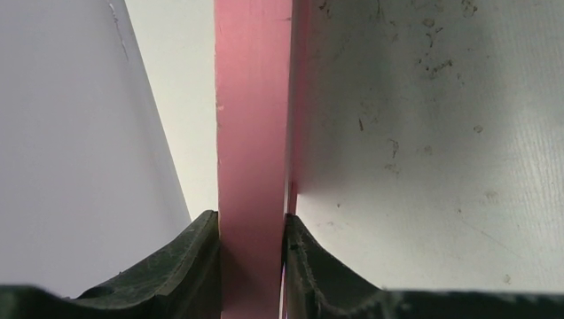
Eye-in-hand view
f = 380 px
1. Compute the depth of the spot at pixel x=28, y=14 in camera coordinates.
54.2 centimetres
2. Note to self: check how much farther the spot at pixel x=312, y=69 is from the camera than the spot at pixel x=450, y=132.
7.7 centimetres
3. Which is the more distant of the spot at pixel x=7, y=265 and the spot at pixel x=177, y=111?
The spot at pixel x=177, y=111
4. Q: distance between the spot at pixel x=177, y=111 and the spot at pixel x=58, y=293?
31.4 centimetres
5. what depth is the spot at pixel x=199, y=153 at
58.7 centimetres
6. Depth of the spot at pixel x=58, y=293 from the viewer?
50.9 centimetres
